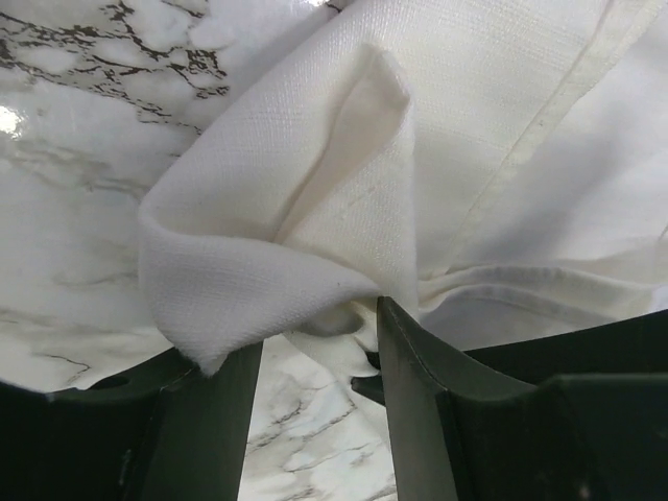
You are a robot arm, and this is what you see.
how far apart point (370,165) and point (286,419)
In millimeters, please. -> Roughly 142 millimetres.
What's the straight distance from point (464,222) over to point (260,207)? In millimeters, please. -> Looks like 89 millimetres.
Point (286,419) nearer to the lens than point (260,207)? -> no
Depth reading at point (565,355)? In millimeters, please. -> Approximately 139 millimetres.
How much distance separates the camera from point (464,222)? In millimeters, please. -> 169 millimetres.
Point (565,355) to point (546,321), how far? In millimeters, please. -> Close to 98 millimetres.
